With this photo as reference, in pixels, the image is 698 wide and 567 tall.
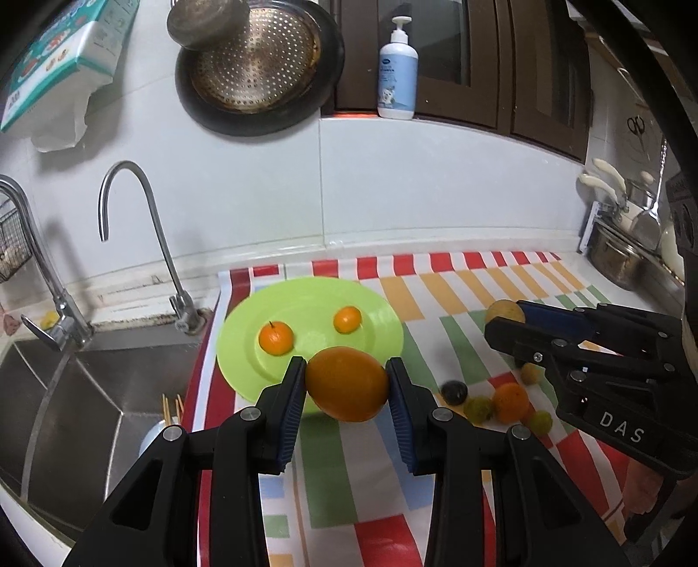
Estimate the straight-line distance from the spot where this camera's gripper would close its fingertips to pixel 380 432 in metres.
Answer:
0.135

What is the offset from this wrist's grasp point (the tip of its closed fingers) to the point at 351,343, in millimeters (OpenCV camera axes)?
(7, 21, 180)

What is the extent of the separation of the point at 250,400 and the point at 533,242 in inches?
24.89

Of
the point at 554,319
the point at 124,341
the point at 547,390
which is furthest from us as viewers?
the point at 124,341

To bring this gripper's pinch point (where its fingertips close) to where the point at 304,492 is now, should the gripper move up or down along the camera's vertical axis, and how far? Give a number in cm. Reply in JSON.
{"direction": "down", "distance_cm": 12.7}

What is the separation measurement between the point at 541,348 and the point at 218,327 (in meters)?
0.359

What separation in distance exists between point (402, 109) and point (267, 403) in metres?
0.417

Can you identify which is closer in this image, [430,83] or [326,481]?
[326,481]

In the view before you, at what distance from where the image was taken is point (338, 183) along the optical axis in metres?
0.379

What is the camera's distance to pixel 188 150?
29.4 centimetres

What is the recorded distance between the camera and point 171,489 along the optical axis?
0.137ft

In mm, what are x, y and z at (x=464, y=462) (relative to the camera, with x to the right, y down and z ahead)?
(30, 42, 54)

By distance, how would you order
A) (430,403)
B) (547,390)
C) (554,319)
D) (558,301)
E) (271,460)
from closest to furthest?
(271,460) < (430,403) < (554,319) < (547,390) < (558,301)

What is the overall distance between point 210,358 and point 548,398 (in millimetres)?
412

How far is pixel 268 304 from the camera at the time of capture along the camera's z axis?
355 millimetres

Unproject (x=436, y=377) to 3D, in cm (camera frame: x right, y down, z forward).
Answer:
(9.9, 8.9, 27.2)

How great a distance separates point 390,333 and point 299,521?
0.224m

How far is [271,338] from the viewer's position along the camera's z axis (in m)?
0.280

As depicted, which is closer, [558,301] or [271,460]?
[271,460]

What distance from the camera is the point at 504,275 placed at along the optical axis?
44.1 centimetres

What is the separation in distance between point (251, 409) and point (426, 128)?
1.407 ft

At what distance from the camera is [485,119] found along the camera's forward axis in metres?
0.398

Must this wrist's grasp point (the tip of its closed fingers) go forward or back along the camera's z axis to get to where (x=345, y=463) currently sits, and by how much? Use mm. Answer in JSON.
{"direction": "forward", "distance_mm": 69}

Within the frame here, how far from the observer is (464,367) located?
28.2 cm

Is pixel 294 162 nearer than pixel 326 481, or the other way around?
pixel 326 481

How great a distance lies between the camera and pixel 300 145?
331mm

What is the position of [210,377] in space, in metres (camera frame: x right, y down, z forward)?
(-0.157, 0.094, 0.271)
